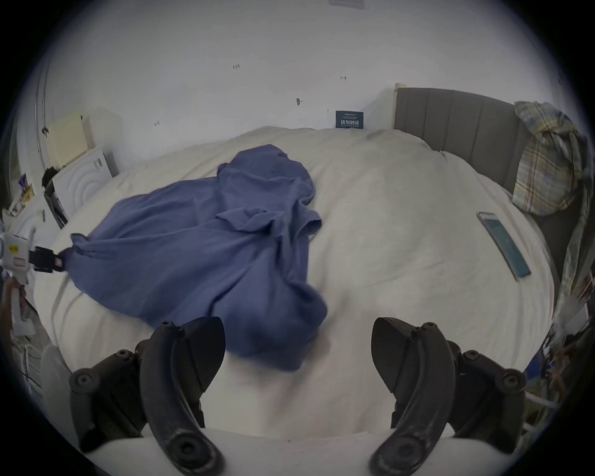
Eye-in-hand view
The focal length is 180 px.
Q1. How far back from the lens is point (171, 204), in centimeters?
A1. About 27.6 centimeters from the camera.

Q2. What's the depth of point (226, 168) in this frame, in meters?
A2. It's roughly 0.306 meters from the lens.

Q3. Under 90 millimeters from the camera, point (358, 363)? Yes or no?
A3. no

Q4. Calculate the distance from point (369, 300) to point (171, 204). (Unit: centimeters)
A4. Around 35.2 centimeters.

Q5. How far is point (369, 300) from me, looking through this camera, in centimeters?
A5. Looks like 15.1 centimeters.

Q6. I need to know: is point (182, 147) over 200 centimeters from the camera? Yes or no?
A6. no

